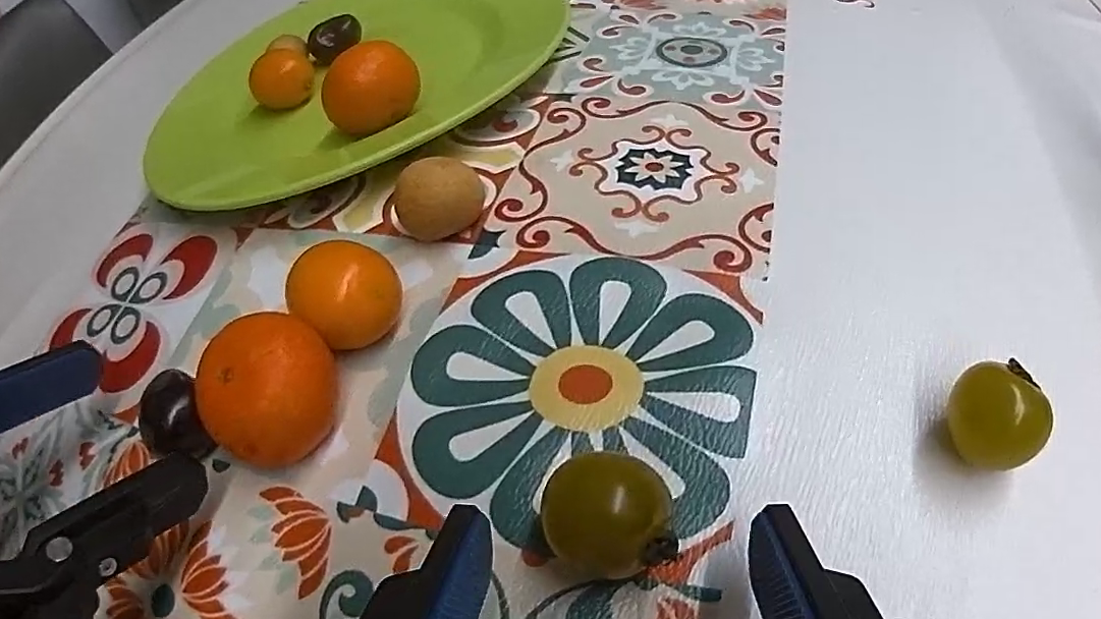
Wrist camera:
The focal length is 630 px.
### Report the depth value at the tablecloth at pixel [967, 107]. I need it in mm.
236 millimeters.

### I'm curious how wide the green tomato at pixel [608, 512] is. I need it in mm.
28 millimeters.

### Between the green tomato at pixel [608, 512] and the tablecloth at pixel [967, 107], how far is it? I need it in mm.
241 millimeters.

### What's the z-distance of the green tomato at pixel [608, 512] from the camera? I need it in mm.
119 millimeters.

